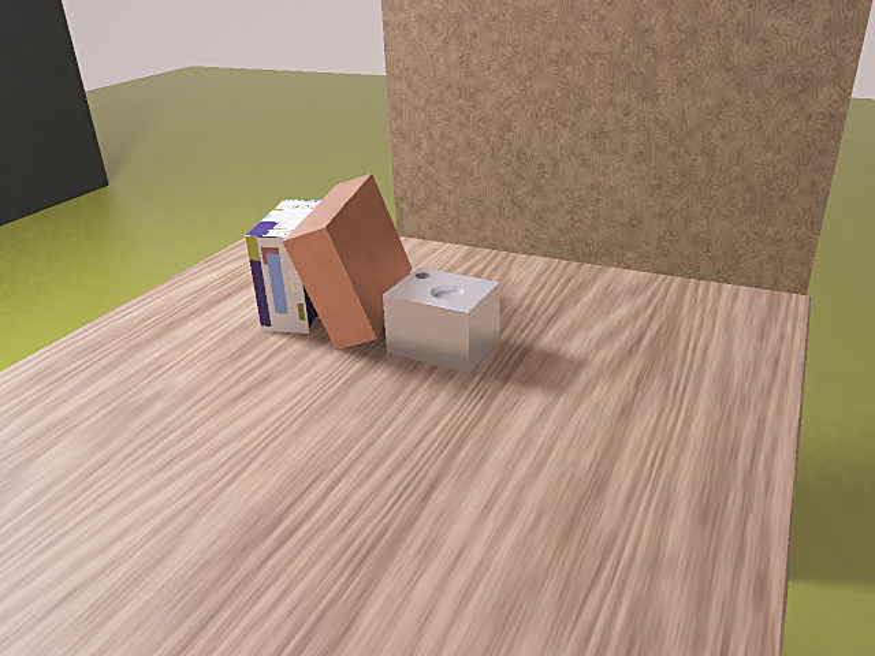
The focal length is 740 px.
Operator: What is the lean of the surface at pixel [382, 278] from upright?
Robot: 19°
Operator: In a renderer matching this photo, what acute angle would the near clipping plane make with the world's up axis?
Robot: 29°
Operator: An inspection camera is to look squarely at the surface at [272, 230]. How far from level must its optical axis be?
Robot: 89°
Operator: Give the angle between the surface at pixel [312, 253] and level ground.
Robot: 90°
